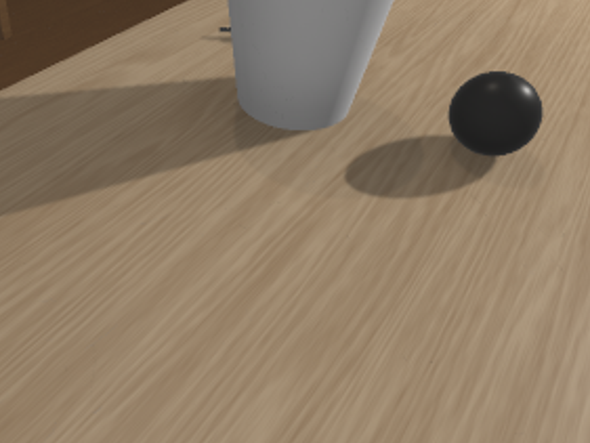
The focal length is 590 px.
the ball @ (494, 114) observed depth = 10.8 in
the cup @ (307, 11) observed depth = 9.7 in
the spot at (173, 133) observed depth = 11.2 in
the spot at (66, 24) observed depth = 80.3 in
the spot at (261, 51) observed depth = 10.5 in
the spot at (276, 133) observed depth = 11.6 in
